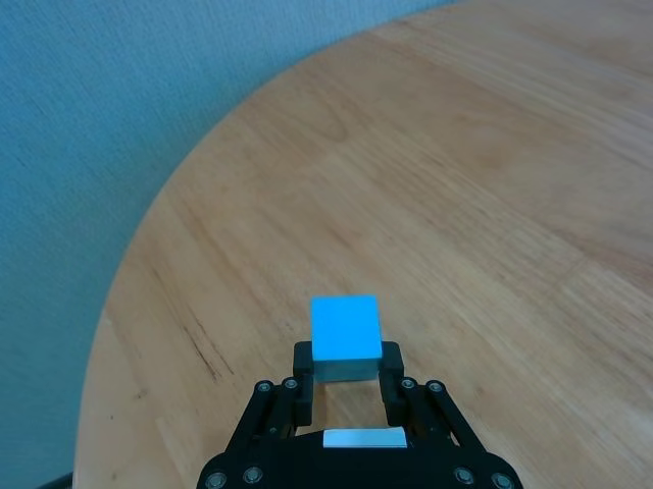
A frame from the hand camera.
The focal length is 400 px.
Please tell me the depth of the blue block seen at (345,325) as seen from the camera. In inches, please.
Around 6.7 inches.
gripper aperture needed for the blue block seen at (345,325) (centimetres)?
About 2.8 centimetres across.
